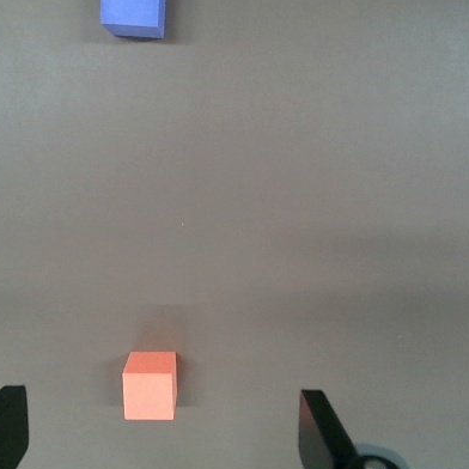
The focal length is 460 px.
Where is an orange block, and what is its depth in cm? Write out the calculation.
Position in the image: (151, 370)
Endpoints: (149, 352), (149, 419)
Apparent size = 419 - 352 = 67 px
Actual size ≈ 8.1 cm
Depth = focal length · actual size / apparent size = 460 · 8.1 / 67 = 55.6 cm
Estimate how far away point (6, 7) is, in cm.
52.4
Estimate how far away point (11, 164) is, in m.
0.561
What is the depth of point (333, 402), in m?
0.618
